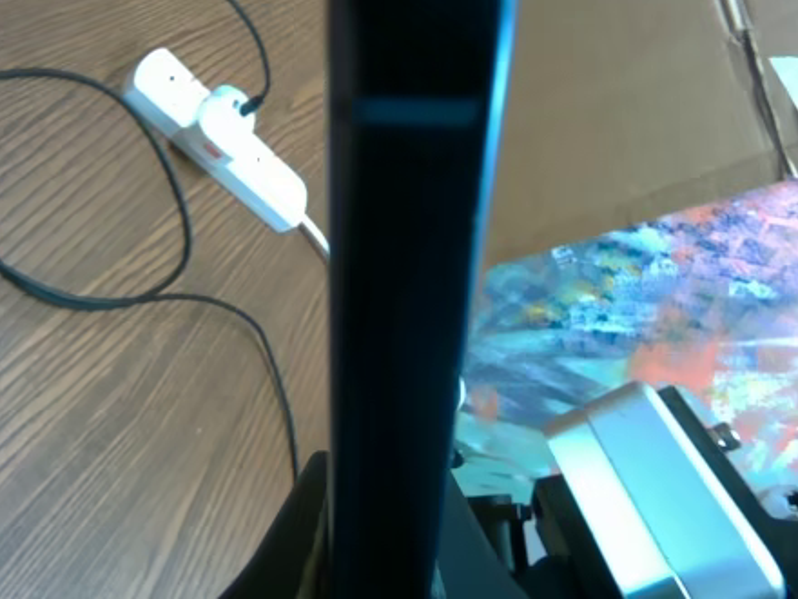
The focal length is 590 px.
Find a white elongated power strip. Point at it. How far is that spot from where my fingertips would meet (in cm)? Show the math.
Where the fingertips would meet: pixel (347, 482), depth ~ 9.5 cm
White elongated power strip: pixel (193, 111), depth ~ 50.9 cm
Forward = object depth - fingertip depth = 50.9 - 9.5 = 41.4 cm
Right of the fingertips ~ -13.8 cm
Down from the fingertips ~ -17.3 cm
Distance = sqrt(forward**2 + right**2 + down**2) = sqrt(41.4**2 + (-13.8)**2 + (-17.3)**2) = 46.9 cm
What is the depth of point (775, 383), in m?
1.012
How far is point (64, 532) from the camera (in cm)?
36.7
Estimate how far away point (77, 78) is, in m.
0.460
